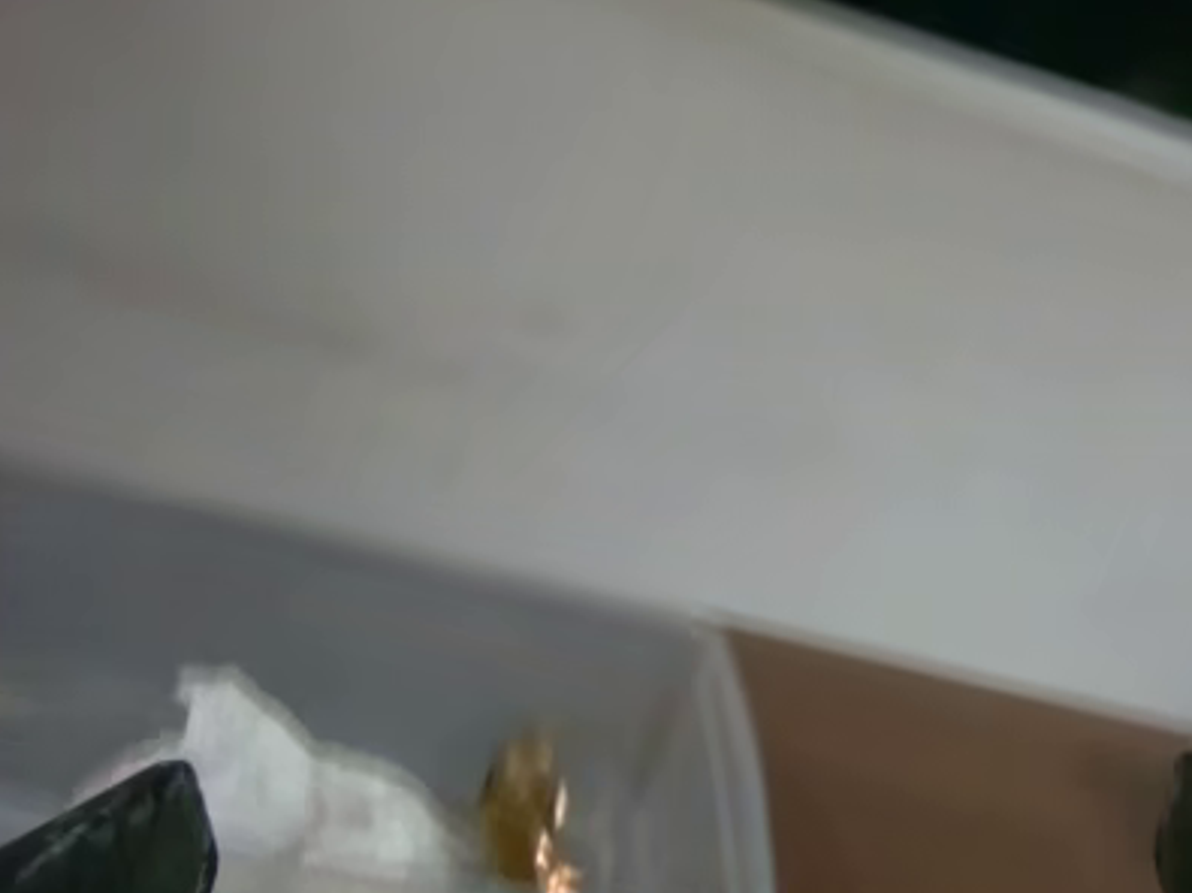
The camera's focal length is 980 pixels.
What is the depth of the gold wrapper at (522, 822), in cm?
37.0
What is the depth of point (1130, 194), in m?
0.599
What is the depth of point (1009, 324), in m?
0.621
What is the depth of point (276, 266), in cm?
57.9
